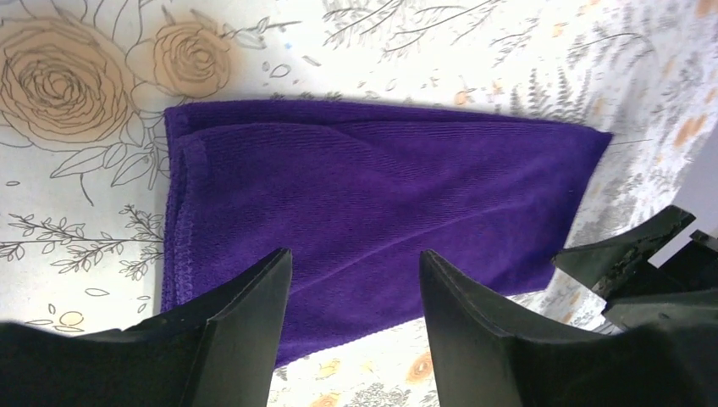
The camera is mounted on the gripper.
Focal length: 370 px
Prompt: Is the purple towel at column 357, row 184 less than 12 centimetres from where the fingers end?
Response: yes

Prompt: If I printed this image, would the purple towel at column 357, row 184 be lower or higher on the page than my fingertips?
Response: higher

